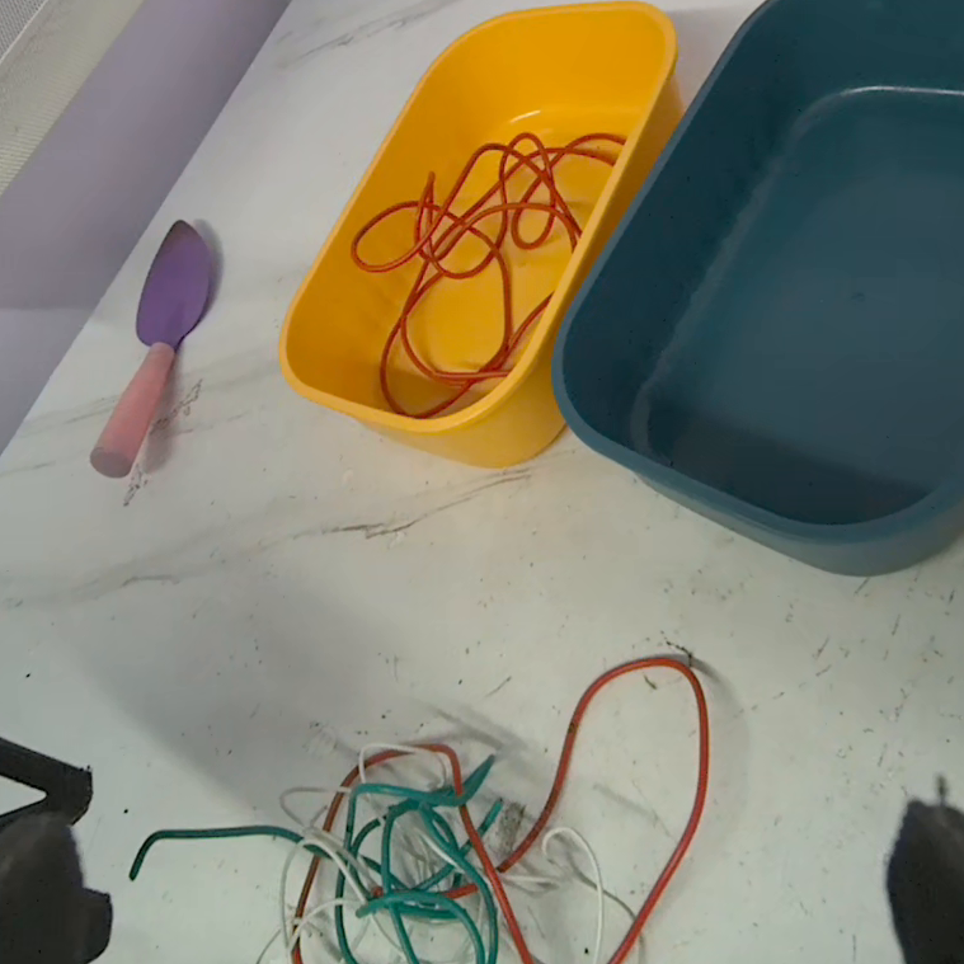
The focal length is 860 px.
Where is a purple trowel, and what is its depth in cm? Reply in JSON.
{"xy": [173, 307], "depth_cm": 62.6}
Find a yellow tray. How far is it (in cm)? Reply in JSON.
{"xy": [562, 75], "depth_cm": 50.5}
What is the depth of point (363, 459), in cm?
46.9
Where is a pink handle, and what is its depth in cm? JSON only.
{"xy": [130, 424], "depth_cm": 54.5}
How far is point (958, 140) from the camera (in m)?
0.38
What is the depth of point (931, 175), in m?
0.38
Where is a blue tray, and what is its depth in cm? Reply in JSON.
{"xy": [808, 329], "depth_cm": 37.4}
